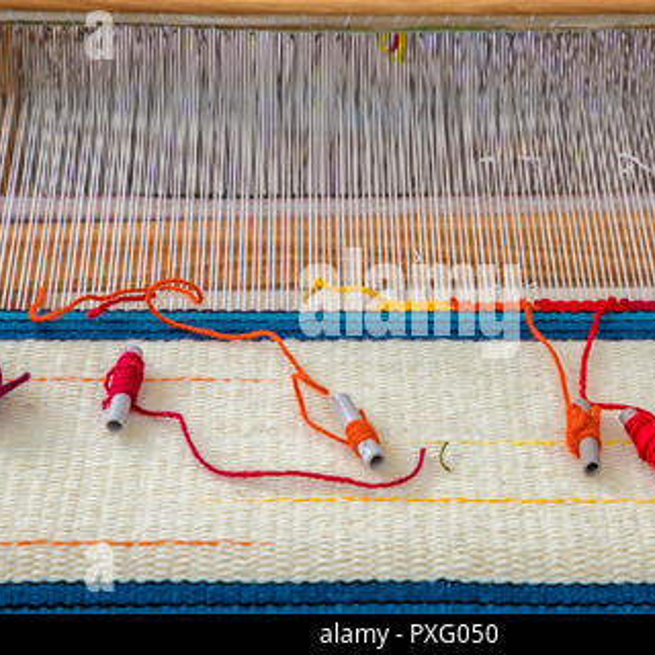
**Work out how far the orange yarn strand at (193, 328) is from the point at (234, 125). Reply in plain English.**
The 3D distance between the orange yarn strand at (193, 328) and the point at (234, 125) comes to 27.0cm.

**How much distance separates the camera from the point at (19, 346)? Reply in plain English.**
The camera sees the point at (19, 346) at a depth of 107.4cm.

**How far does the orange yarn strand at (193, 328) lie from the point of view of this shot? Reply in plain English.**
From the lens, the orange yarn strand at (193, 328) is about 108.1cm away.

